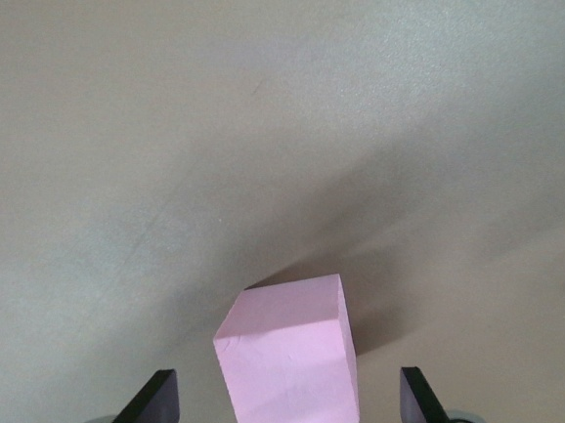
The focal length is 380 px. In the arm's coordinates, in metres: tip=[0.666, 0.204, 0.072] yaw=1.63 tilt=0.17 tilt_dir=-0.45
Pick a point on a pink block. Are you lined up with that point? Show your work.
Pink block: at (288, 357)
Spot straight below the gripper: (293, 360)
Error right in the image ≈ -0.002 m
Error up in the image ≈ 0.001 m
Image right, in the arm's axes = (cos(yaw), sin(yaw)) = (cos(1.63), sin(1.63)) = (-0.059, 0.998)
Image up, in the arm's axes = (-sin(yaw), cos(yaw)) = (-0.998, -0.059)
Move = error right * image right + error up * image up = -0.002 * (-0.059, 0.998) + 0.001 * (-0.998, -0.059) = (-0.001, -0.002) m
Target = tip + move = (0.666, 0.204) + (-0.001, -0.002) = (0.665, 0.202) m
Length of the move = sqrt((-0.001)^2 + (-0.002)^2) = 0.002 m
Lined up (within 0.02 m)? 0.002 < 0.02, so yes
